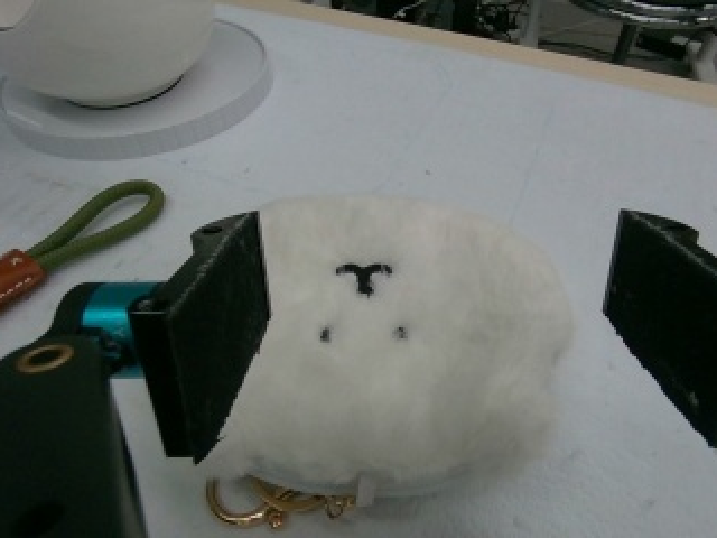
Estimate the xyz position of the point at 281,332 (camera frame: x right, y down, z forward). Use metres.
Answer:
(-0.029, 0.024, 0.187)

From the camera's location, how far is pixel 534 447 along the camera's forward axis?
0.165 meters

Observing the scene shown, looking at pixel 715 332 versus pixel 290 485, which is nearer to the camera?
pixel 715 332

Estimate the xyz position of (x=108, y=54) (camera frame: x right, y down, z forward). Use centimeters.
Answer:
(-12.6, -10.8, 25.6)

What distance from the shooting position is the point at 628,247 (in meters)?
0.097

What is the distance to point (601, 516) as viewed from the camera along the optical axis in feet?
0.489

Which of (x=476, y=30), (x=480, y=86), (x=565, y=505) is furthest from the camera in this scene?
(x=476, y=30)

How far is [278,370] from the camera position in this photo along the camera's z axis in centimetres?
17.5

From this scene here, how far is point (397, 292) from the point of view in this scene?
19.6 centimetres

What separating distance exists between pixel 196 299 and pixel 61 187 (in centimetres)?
24.0

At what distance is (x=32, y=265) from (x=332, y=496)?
0.163 meters

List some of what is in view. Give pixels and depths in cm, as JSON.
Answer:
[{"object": "fluffy white pouch", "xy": [406, 346], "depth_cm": 18.1}, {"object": "gold clasp", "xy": [249, 505], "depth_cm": 16.0}]

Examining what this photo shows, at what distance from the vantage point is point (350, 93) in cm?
32.8

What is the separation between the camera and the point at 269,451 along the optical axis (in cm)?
16.1

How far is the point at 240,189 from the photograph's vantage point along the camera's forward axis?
10.48 inches

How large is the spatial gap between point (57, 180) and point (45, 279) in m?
0.075

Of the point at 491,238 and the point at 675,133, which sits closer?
the point at 491,238

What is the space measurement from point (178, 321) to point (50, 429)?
21 millimetres
